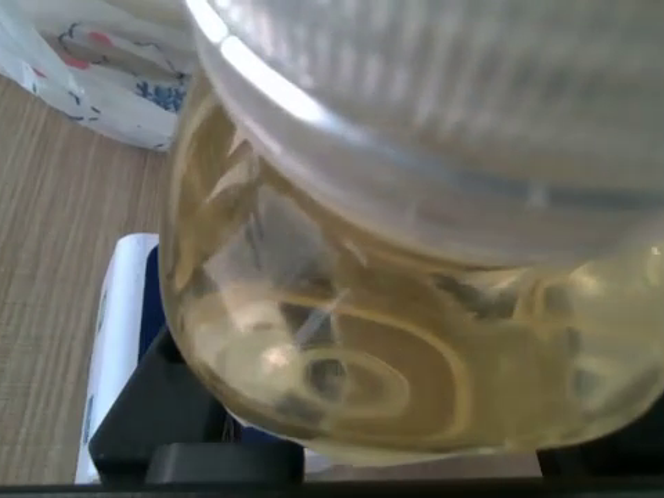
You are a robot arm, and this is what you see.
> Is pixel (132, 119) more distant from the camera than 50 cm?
No
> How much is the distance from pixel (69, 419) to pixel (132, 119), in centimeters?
Approximately 14.5 cm.
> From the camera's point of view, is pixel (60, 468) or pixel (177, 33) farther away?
Pixel (177, 33), it's more distant.
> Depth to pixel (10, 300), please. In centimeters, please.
Close to 20.5 cm.
